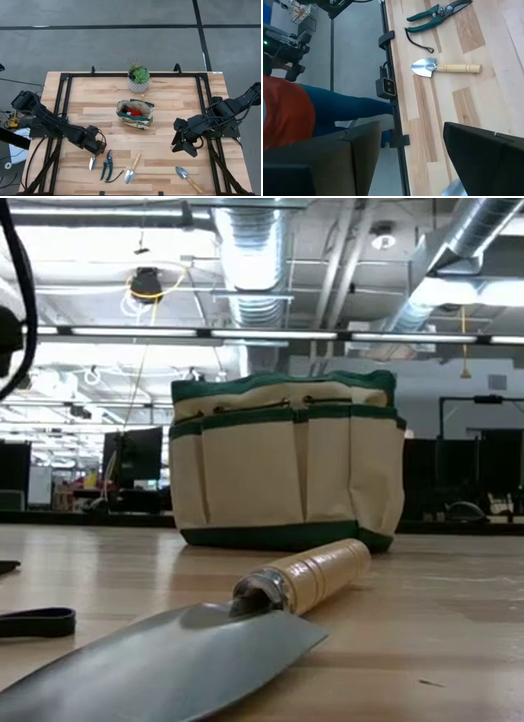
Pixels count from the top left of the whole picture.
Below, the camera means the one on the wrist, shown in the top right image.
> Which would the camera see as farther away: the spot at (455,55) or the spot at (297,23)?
The spot at (297,23), I'd say.
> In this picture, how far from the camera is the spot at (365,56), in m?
I'd estimate 1.835 m.
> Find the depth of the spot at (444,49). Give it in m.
Looks like 0.406 m.
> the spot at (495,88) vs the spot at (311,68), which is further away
It's the spot at (311,68).
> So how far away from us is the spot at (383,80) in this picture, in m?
Looks like 0.439 m.
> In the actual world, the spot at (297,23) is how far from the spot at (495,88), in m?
Roughly 3.590 m.
